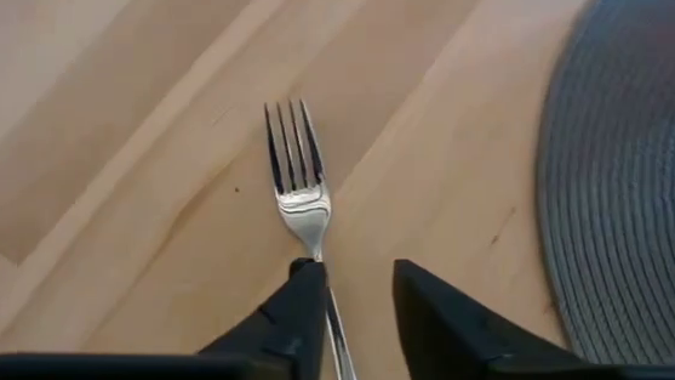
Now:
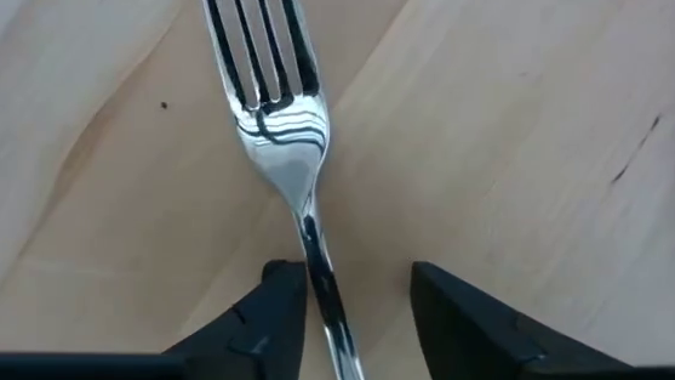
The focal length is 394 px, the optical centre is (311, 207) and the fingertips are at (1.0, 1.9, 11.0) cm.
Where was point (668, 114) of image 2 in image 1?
[518, 207]
